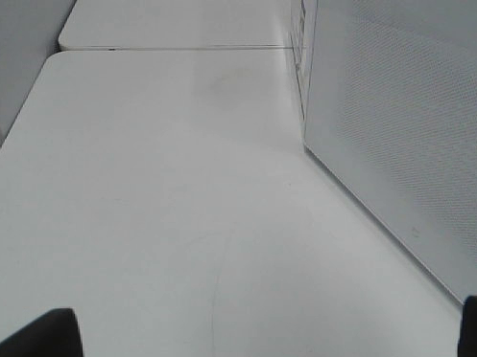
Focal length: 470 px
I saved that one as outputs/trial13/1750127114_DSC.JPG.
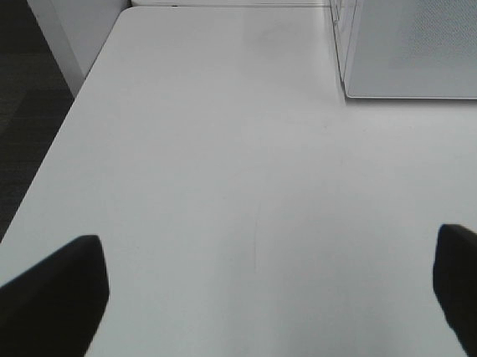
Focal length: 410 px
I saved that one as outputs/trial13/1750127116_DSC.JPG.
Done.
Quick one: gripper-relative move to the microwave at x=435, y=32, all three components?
7.5 inches to the right / 1.1 inches up / 14.4 inches forward.
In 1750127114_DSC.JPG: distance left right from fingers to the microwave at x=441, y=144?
5.3 inches to the right.
